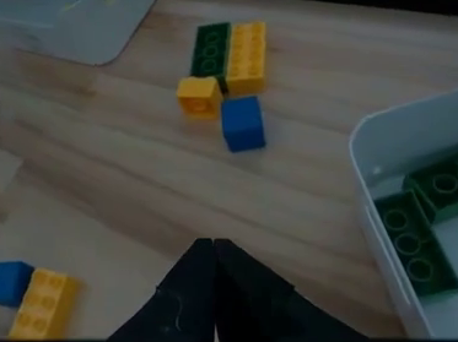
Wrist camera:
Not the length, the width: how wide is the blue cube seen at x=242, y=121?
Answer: It measures about 30mm.
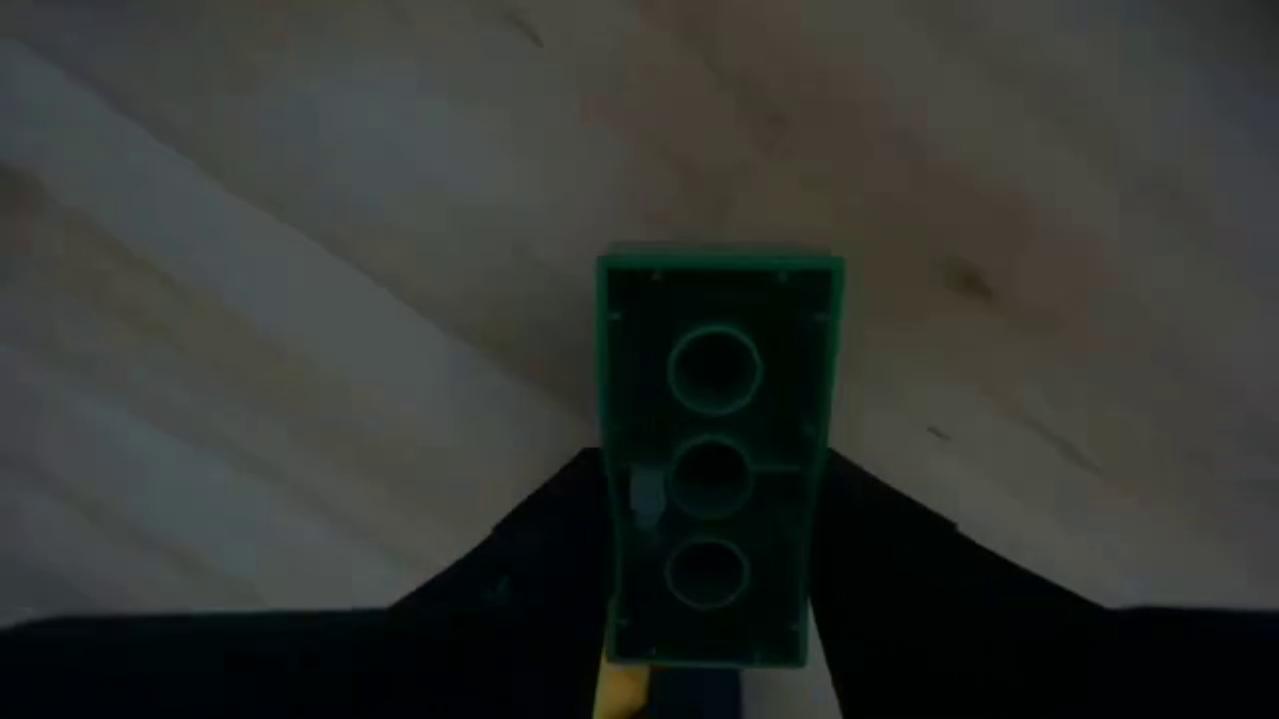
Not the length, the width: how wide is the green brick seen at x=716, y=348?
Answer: It measures about 30mm.
